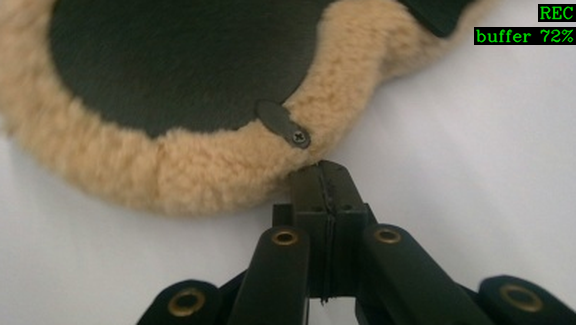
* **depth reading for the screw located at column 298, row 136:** 11.0 centimetres
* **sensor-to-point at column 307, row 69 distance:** 12.2 centimetres
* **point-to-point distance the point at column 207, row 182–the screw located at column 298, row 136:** 3.5 centimetres
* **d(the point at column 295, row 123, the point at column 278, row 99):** 1.3 centimetres
